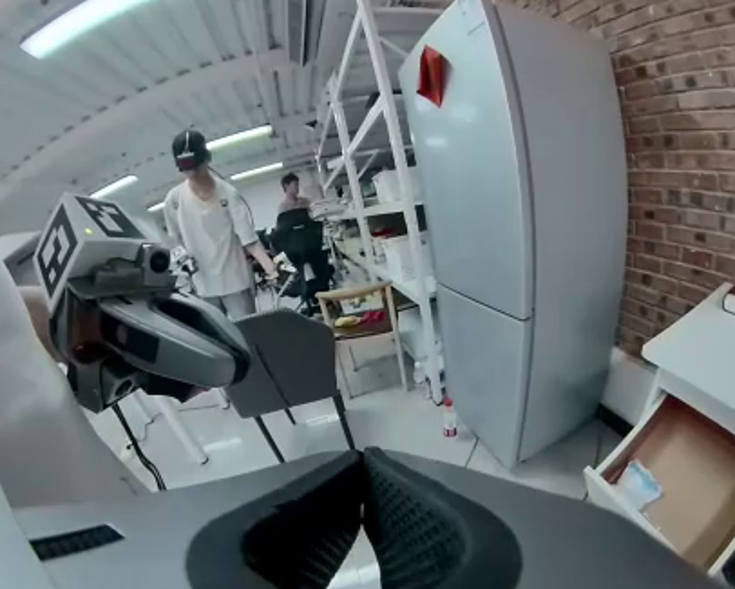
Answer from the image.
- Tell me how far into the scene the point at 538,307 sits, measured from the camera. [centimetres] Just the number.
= 76.6
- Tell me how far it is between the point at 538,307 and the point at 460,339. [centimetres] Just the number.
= 47.0
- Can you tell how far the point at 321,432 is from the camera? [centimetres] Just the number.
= 149.6
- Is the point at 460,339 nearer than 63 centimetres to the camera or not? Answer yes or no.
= No.
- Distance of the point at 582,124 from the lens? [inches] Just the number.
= 25.5
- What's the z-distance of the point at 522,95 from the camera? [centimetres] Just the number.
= 57.5
